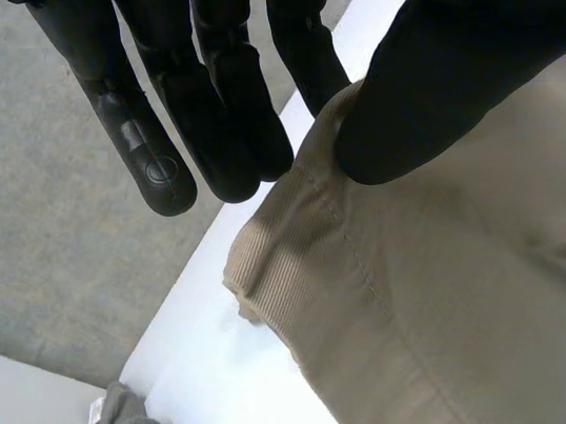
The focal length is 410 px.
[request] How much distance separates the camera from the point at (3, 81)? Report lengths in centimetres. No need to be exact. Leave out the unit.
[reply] 57
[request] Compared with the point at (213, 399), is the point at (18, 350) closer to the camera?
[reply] no
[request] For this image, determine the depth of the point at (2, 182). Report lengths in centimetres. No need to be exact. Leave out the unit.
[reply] 60
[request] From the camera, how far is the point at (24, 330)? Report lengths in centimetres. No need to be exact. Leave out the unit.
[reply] 66
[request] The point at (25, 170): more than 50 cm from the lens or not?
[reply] yes
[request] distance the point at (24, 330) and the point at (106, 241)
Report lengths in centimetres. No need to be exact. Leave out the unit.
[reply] 19
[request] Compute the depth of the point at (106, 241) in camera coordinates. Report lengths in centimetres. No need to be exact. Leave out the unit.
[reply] 68
